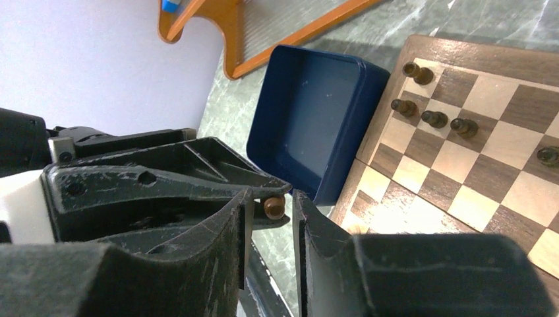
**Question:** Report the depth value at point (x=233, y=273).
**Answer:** 92 mm

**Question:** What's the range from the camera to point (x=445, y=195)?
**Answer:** 258 mm

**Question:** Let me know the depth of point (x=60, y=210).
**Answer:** 146 mm

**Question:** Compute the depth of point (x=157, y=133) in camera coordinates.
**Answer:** 202 mm

